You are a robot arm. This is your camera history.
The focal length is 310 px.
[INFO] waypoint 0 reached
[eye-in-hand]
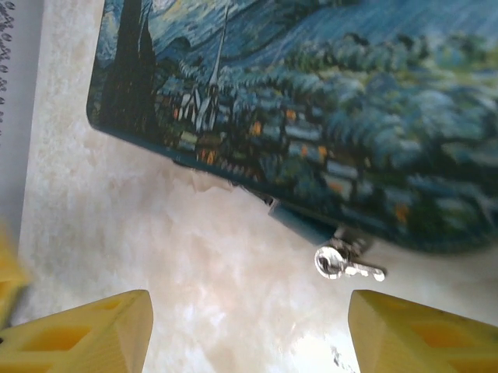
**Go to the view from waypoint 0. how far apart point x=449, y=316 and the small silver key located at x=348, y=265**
Around 0.061 metres.

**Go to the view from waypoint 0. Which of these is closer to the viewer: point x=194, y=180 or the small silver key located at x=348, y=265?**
The small silver key located at x=348, y=265 is closest.

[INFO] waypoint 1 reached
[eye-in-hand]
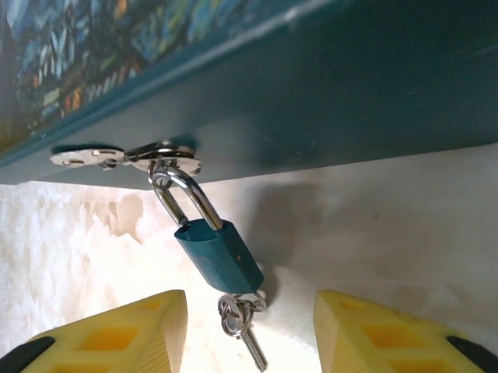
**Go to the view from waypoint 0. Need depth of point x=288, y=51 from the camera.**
I'd say 0.068 metres.

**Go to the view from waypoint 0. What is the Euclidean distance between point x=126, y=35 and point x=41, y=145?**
I'd say 0.465 metres.

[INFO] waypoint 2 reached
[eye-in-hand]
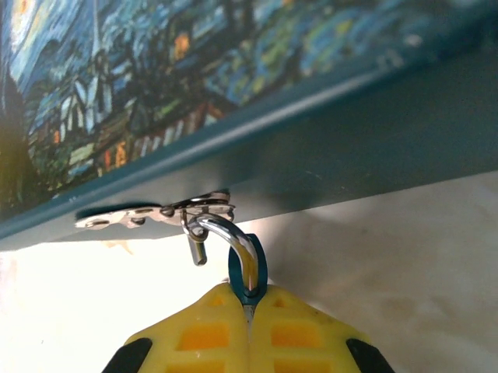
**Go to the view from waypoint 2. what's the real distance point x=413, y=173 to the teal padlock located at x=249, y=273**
The distance is about 0.049 metres.

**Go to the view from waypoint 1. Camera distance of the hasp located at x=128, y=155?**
0.072 metres.

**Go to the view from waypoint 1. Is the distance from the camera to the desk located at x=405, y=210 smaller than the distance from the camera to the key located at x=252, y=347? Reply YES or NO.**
YES.

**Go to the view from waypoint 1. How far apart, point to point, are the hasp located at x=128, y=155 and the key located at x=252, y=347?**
Roughly 0.084 metres in a straight line.

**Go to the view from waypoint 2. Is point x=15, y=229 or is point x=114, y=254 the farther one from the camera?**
point x=114, y=254

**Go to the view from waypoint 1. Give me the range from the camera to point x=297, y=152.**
Point x=297, y=152 sits about 0.080 metres away.

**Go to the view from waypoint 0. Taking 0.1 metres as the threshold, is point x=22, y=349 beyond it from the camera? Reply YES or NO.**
NO.

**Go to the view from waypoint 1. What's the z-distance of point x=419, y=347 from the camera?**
0.061 metres.

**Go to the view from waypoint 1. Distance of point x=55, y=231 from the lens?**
Maybe 0.246 metres.

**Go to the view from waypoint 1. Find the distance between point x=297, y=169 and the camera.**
0.103 metres from the camera.

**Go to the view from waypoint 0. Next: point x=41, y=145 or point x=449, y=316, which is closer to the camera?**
That's point x=449, y=316.

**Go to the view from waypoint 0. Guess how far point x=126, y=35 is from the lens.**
Close to 0.127 metres.

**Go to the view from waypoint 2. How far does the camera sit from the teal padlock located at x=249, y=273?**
0.084 metres or so.

